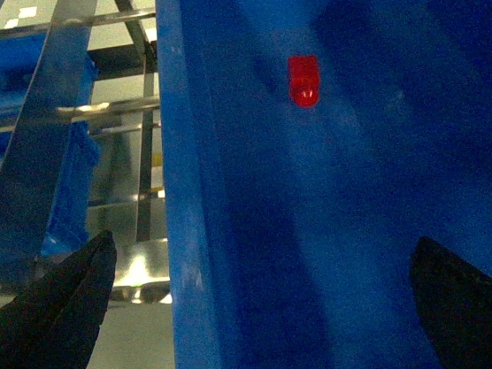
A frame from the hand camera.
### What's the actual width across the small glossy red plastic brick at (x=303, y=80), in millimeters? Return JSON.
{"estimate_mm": 35}

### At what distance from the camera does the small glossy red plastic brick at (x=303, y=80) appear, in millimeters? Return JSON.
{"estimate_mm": 391}

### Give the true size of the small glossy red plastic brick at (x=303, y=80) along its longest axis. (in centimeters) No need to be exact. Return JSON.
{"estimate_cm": 6}

